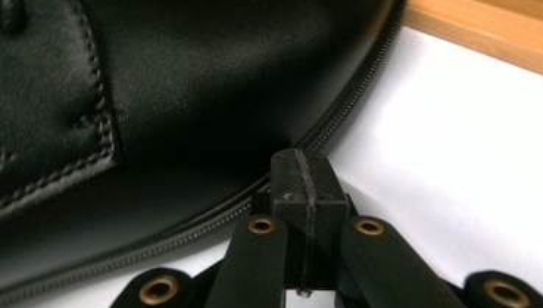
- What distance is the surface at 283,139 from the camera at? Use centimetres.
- Around 9.9 cm.
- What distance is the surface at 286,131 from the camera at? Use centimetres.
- Around 9.9 cm.
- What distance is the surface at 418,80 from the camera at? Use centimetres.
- Around 14.2 cm.
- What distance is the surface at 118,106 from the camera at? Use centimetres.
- Around 8.7 cm.
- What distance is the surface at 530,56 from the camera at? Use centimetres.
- Around 13.5 cm.
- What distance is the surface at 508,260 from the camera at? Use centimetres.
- Around 10.4 cm.
